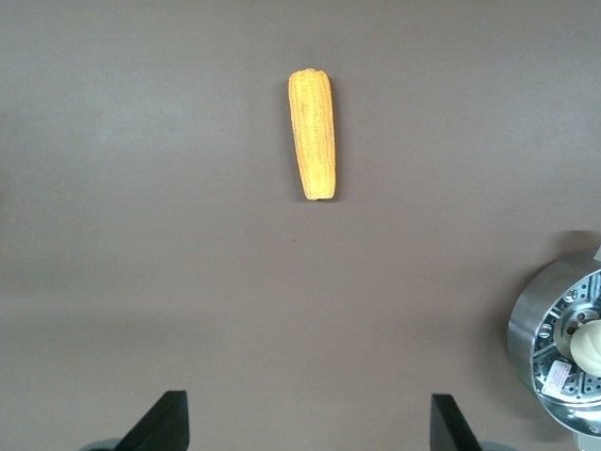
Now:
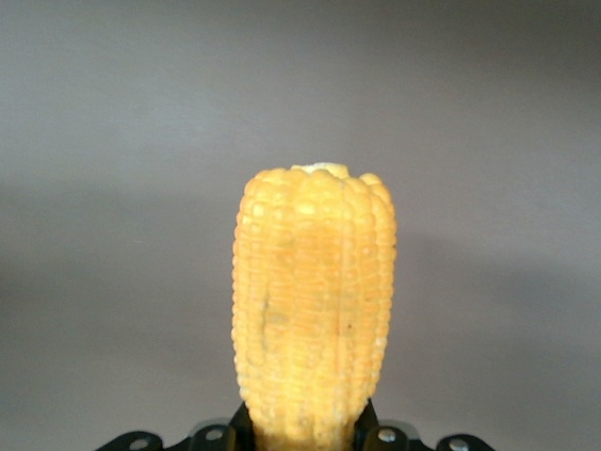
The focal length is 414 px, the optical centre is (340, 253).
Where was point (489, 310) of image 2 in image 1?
[368, 140]
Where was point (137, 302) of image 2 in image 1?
[120, 182]
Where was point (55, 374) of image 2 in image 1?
[71, 249]
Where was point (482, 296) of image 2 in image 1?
[360, 131]
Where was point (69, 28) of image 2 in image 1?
out of view
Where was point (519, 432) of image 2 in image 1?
[407, 227]
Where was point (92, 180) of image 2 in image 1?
[70, 96]
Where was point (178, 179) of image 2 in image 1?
[132, 84]
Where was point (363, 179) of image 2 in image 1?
moved
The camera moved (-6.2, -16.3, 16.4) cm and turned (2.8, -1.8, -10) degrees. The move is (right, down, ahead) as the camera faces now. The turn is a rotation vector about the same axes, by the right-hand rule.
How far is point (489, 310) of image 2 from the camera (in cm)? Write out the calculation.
Same point in image 1: (368, 140)
Lens distortion: small
With the camera's turn undone = (368, 140) rotated by (-2.8, 1.8, 10) degrees = (398, 169)
Parallax in y = 169 - 310 = -141 px
Pixels from centre = 169 - 253 = -84 px
Depth = (focal length · move down - pixels from centre · move ahead) / parallax = (414 · (-16.3) - (-84) · 16.4) / (-141) = (-6748.2 - (-1377.6)) / (-141) = -5370.6 / (-141) = 38.1 cm
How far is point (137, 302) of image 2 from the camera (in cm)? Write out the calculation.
Same point in image 1: (120, 182)
Lens distortion: small
With the camera's turn undone = (120, 182) rotated by (-2.8, 1.8, 10) degrees = (152, 169)
Parallax in y = 169 - 302 = -133 px
Pixels from centre = 169 - 253 = -84 px
Depth = (focal length · move down - pixels from centre · move ahead) / parallax = (414 · (-16.3) - (-84) · 16.4) / (-133) = (-6748.2 - (-1377.6)) / (-133) = -5370.6 / (-133) = 40.4 cm
